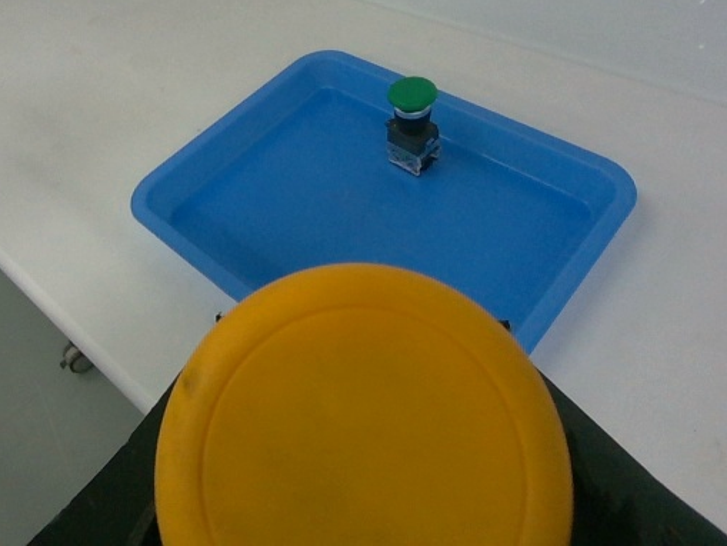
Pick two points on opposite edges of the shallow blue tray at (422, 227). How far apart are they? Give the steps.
Actual span ≈ 32.5 cm
Edge pixels: (197, 138), (575, 289)
Span in pixels = sqrt((575 - 197)^2 + (289 - 138)^2) = 407 px
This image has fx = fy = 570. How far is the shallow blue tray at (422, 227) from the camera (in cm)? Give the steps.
Distance from the camera = focal length * actual span / span in pixels = 570 * 32.5 / 407 = 45.5 cm
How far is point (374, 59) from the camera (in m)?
0.594
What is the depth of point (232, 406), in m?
0.063
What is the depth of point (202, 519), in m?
0.060
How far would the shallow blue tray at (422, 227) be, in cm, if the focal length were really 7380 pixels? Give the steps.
Distance from the camera = focal length * actual span / span in pixels = 7380 * 32.5 / 407 = 589.3 cm
